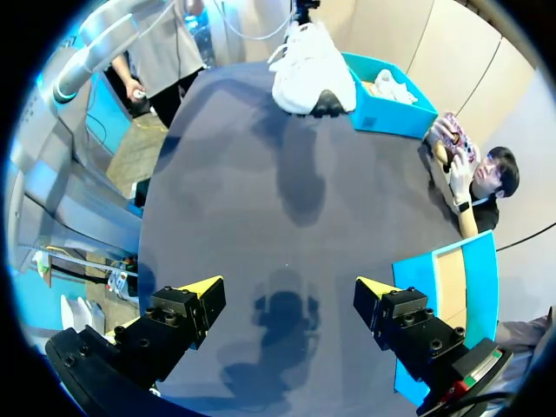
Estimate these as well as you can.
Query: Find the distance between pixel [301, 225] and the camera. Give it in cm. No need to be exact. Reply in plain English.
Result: Somewhere near 40 centimeters.
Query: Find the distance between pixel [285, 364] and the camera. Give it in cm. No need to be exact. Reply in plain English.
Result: Somewhere near 29 centimeters.
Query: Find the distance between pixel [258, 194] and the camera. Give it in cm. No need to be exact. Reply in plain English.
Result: Somewhere near 42 centimeters.
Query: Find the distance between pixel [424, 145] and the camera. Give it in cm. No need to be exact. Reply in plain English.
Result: Somewhere near 52 centimeters.
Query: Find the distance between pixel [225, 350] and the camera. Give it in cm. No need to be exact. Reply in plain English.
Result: Somewhere near 30 centimeters.
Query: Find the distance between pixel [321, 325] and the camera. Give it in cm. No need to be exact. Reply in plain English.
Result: Somewhere near 33 centimeters.
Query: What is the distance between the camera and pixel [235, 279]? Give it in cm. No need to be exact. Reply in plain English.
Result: It's 36 centimeters away.
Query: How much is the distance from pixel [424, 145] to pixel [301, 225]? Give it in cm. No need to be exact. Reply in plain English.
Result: Just about 57 centimeters.
